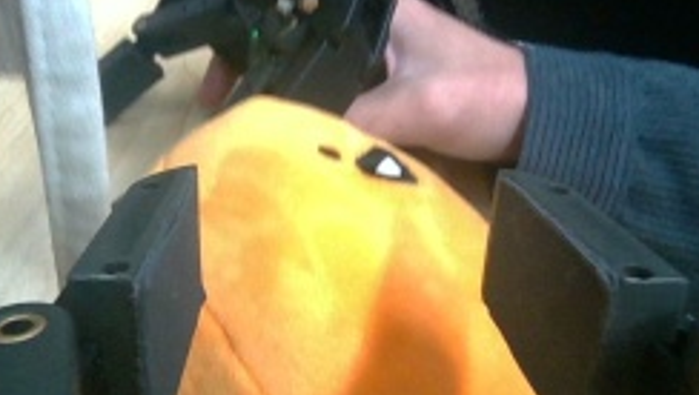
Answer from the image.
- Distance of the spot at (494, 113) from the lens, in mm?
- 239 millimetres.
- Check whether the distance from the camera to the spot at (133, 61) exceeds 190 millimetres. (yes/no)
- Yes.
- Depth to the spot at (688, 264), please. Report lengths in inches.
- 9.9 inches.
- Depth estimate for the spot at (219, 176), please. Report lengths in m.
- 0.150 metres.
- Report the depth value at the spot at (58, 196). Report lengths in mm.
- 94 millimetres.
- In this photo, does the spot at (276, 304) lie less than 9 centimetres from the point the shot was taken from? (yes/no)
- No.
